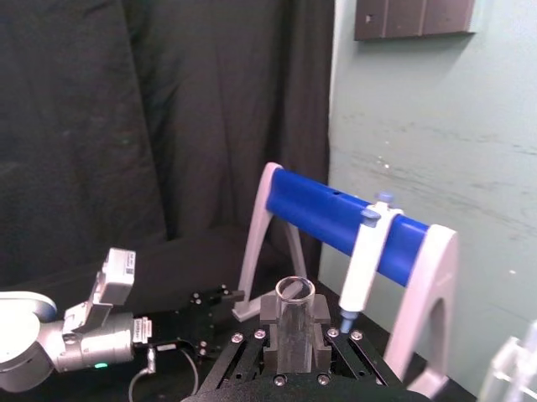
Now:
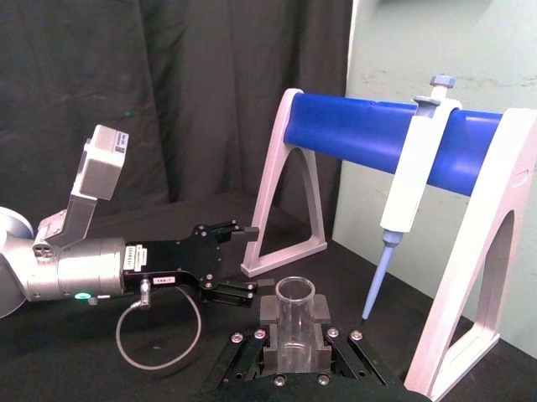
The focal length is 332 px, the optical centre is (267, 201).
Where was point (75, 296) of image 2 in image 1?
[95, 366]
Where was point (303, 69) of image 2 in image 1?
[288, 111]
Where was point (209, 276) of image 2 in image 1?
[203, 343]
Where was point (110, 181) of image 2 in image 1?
[123, 295]
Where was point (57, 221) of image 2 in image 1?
[80, 312]
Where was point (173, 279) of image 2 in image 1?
[173, 345]
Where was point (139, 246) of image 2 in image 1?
[145, 318]
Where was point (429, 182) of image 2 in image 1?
[378, 271]
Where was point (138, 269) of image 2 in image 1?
[145, 341]
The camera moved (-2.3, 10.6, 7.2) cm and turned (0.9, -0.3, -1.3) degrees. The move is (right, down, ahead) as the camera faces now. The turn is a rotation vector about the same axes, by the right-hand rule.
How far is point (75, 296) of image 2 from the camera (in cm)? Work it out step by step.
Same point in image 1: (95, 366)
Lens distortion: small
Corrected for the turn = (95, 366) rotated by (-0.9, 0.3, 1.3) degrees = (92, 368)
Disparity in y = 368 - 296 = 72 px
Pixels from centre = 368 - 201 = 167 px
Depth = (focal length * move down - pixels from centre * move ahead) / disparity = (332 * 10.6 - 167 * 7.2) / 72 = (3519.2 - 1202.4) / 72 = 2316.8 / 72 = 32.2 cm
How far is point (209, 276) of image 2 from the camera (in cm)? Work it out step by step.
Same point in image 1: (203, 343)
Lens distortion: small
Corrected for the turn = (203, 343) rotated by (-0.9, 0.3, 1.3) degrees = (201, 348)
Disparity in y = 348 - 276 = 72 px
Pixels from centre = 348 - 201 = 147 px
Depth = (focal length * move down - pixels from centre * move ahead) / disparity = (332 * 10.6 - 147 * 7.2) / 72 = (3519.2 - 1058.4) / 72 = 2460.8 / 72 = 34.2 cm
